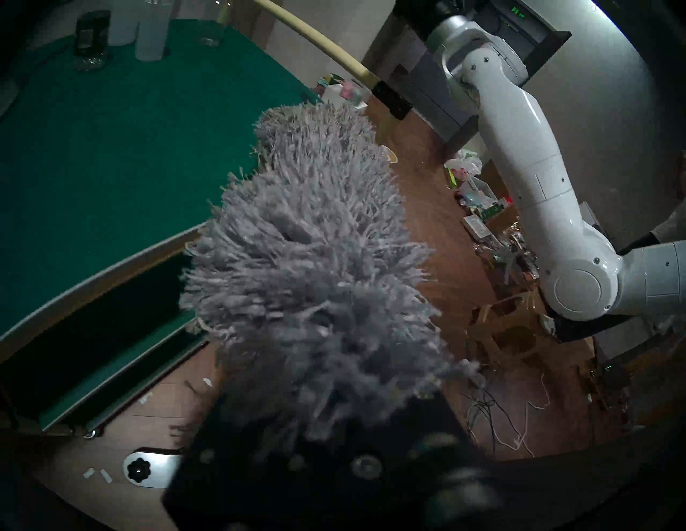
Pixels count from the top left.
range to the spot at pixel (390, 35) = 9.5 feet
distance from the spot at pixel (490, 377) to the spot at pixel (453, 163) = 8.1 feet
shallower of the spot at pixel (196, 375) and the spot at pixel (343, 91) = the spot at pixel (196, 375)
